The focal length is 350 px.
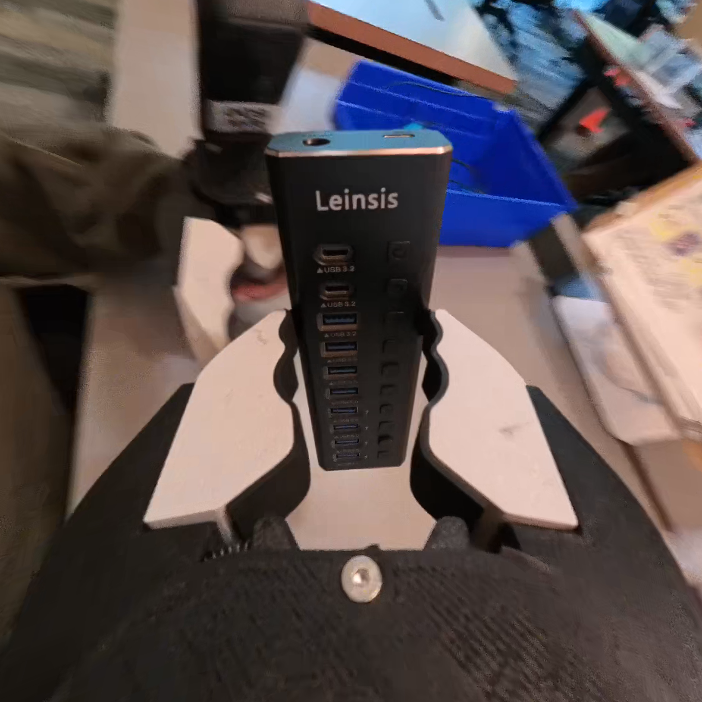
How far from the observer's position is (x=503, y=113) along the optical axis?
0.53 metres

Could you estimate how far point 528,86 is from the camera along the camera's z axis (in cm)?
293.9

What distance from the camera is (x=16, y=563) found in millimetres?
215

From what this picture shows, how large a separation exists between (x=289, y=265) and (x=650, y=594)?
10.8 cm

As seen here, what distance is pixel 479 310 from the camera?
0.46 metres

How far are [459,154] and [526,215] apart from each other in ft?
0.67

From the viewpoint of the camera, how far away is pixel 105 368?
0.27m

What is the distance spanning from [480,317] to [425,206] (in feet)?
1.27

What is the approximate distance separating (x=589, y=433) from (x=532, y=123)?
3.14 meters

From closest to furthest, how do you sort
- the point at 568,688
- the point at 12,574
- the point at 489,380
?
1. the point at 568,688
2. the point at 489,380
3. the point at 12,574

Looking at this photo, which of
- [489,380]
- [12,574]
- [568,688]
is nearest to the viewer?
[568,688]

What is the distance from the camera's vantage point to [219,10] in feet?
0.41

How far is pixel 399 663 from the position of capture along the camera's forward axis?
1.74 inches

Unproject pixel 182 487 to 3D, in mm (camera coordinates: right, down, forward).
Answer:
(-32, 26, 68)

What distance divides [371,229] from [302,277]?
2.7 cm

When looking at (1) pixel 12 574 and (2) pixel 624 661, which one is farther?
(1) pixel 12 574

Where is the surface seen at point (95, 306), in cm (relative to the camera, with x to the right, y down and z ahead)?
(-20.6, -3.8, 28.8)

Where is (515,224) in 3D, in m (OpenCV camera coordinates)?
(0.231, -0.178, 0.468)

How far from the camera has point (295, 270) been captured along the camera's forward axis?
11.1cm

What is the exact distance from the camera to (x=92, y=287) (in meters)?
0.29

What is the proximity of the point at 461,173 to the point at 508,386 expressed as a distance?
1.982ft

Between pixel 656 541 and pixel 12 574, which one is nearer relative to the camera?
pixel 656 541
